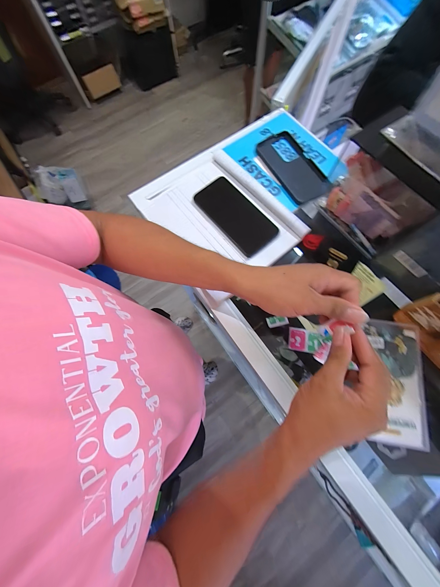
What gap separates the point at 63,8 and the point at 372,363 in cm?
241.6

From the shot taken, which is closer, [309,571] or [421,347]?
[421,347]

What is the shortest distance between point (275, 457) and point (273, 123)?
61.6 cm

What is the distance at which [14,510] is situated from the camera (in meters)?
0.119

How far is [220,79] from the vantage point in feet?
6.654

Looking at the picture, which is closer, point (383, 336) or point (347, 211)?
point (383, 336)

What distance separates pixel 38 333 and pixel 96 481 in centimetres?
11.6

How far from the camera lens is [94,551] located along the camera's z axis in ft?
0.471

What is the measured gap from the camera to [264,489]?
0.234m

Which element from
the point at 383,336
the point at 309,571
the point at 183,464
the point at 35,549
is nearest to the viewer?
the point at 35,549

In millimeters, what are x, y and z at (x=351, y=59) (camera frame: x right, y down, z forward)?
(537, -959, 882)

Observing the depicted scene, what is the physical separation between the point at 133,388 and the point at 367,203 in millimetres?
405

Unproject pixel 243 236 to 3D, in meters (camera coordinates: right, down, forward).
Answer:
(0.061, -0.143, 0.543)

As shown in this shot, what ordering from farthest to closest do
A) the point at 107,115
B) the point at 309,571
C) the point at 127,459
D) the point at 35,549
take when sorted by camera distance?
the point at 107,115
the point at 309,571
the point at 127,459
the point at 35,549

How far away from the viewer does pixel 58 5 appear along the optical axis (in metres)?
1.313

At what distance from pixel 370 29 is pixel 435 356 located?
124.3 centimetres

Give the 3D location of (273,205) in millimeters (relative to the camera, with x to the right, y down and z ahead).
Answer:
(98, -163, 397)

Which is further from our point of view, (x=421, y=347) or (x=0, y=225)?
(x=421, y=347)

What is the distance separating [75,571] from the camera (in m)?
0.134

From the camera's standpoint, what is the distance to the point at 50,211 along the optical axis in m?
0.255

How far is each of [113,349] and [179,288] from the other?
1.239m

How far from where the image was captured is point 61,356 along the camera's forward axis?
16.8 cm

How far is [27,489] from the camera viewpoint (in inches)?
4.95
